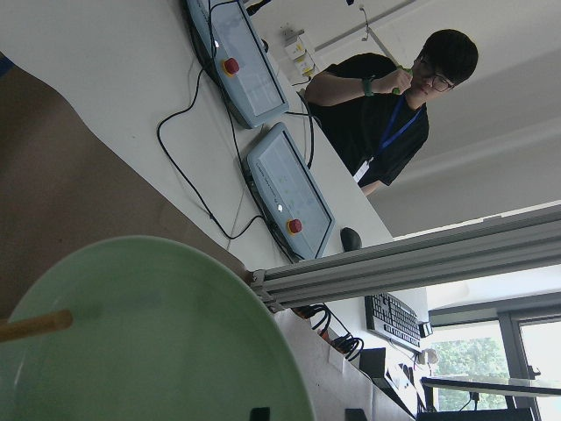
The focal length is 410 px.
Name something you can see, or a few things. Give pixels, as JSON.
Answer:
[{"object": "operator", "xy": [386, 97]}, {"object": "plate", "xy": [159, 343]}]

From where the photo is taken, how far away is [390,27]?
227.7cm

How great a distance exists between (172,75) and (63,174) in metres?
0.396

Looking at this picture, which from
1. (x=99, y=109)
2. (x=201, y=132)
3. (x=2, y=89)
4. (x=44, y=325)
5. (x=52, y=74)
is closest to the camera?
(x=44, y=325)

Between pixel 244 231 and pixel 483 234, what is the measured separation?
452 mm

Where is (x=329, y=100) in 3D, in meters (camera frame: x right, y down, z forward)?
(0.176, -0.412, 1.492)

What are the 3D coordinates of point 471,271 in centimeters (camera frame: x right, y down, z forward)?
(21.0, 6.5, 45.1)

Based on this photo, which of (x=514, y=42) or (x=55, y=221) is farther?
(x=514, y=42)

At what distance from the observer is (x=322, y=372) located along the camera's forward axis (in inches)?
26.81

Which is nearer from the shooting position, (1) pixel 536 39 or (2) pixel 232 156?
(2) pixel 232 156

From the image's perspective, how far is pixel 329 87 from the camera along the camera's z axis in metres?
1.471

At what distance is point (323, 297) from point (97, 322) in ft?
1.225

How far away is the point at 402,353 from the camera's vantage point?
4.431 ft

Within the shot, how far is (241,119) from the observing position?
0.854 meters

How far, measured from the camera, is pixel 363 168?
5.276 feet

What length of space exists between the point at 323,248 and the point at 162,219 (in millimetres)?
564

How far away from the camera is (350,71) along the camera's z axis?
1.568 metres

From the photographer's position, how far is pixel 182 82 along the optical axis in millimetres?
736
